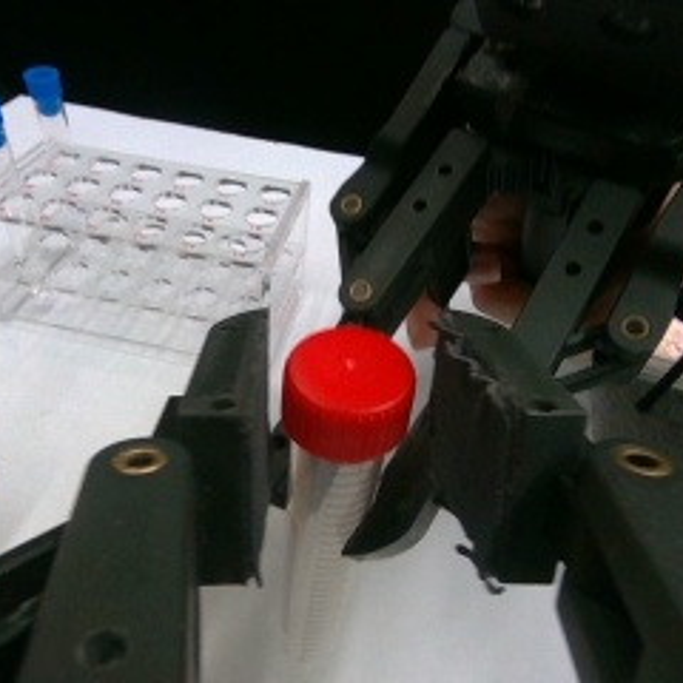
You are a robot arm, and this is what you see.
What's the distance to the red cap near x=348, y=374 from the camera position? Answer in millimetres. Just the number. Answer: 98
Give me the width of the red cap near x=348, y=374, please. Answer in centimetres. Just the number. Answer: 2.0
